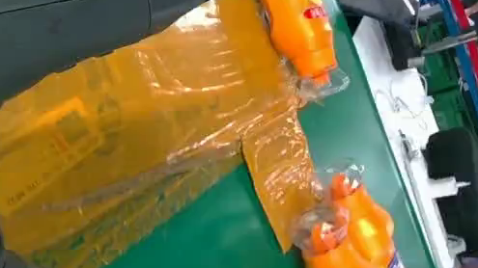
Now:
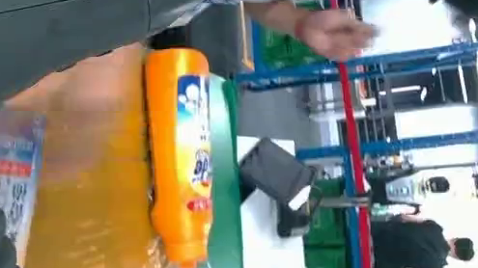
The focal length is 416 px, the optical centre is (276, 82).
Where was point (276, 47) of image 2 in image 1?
out of view
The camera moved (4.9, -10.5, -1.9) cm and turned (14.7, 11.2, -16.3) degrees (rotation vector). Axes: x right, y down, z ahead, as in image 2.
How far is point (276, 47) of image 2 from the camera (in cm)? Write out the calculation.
Match in image 1: out of view, so can't triangulate
Depth by eye ≈ 316.4 cm
